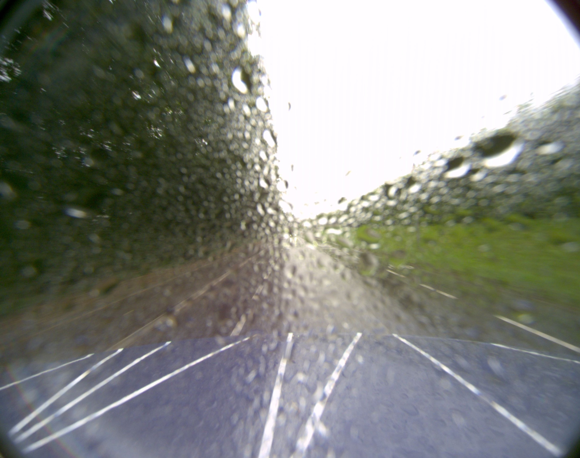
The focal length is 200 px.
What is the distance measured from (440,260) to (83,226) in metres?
10.3

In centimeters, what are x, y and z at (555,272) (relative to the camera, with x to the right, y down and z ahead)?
(585, 91, 451)

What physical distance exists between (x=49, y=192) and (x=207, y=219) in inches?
243

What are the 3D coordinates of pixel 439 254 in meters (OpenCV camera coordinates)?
(5.86, 0.91, 8.07)

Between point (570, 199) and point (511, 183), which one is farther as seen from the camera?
point (511, 183)

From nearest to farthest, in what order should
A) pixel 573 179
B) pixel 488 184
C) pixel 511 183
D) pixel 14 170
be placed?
pixel 14 170, pixel 573 179, pixel 511 183, pixel 488 184

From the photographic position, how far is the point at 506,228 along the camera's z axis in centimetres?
746

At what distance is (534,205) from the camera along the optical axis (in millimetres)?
7000

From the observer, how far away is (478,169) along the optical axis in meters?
8.41

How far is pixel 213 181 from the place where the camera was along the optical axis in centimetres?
963

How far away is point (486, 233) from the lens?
301 inches

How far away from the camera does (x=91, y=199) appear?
4.22 metres

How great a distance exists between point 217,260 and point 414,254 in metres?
9.78

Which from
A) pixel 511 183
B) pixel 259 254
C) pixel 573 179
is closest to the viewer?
pixel 573 179

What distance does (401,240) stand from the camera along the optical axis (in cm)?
1165

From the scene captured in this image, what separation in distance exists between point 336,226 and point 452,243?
28739mm

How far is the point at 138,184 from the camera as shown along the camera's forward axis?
5724 mm

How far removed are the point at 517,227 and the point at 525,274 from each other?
3544 mm

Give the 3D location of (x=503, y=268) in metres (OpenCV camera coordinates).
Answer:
(5.70, 1.00, 5.47)

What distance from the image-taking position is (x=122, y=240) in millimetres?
6110

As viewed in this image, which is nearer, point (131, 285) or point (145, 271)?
point (131, 285)

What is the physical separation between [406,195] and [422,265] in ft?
25.8

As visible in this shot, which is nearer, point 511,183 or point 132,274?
point 132,274
